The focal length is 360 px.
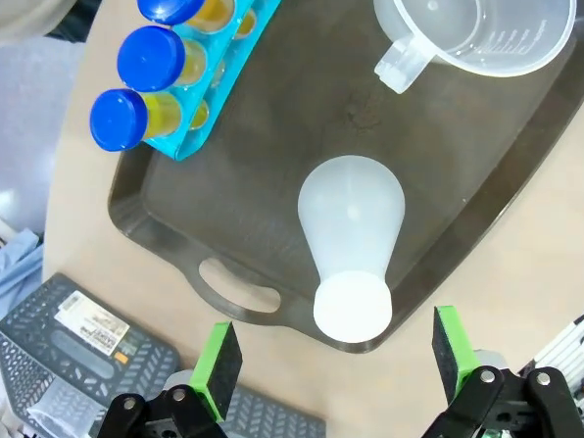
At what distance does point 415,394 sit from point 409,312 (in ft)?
0.58

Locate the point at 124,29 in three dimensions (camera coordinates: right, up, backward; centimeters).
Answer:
(-14.2, 16.0, -24.9)

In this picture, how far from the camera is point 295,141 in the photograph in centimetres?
27.2

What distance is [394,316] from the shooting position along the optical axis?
0.31 meters

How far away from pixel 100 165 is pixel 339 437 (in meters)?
0.48

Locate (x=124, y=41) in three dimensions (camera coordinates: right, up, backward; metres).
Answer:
(-0.082, 0.087, -0.146)

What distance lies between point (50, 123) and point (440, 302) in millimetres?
1658

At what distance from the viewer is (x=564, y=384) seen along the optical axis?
0.07m

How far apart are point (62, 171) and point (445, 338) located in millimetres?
376

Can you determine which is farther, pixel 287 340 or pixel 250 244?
pixel 287 340

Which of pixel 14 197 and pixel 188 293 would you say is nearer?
pixel 188 293

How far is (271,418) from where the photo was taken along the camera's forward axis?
0.40m

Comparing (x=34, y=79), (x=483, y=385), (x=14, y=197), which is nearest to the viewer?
(x=483, y=385)

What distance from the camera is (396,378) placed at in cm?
38.3

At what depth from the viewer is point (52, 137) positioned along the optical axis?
4.381 ft

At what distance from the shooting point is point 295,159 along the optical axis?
27.8cm

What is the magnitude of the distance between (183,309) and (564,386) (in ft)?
1.21

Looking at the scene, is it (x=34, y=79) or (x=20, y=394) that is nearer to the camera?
(x=20, y=394)

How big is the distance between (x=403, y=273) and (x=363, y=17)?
8.67 inches

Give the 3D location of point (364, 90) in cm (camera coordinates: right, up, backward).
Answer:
(5.2, 9.5, -24.7)

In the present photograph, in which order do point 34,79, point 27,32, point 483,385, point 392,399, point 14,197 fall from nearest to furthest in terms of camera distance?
point 483,385, point 27,32, point 392,399, point 34,79, point 14,197

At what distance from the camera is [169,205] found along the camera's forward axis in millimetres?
315

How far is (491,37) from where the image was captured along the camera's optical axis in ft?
0.64
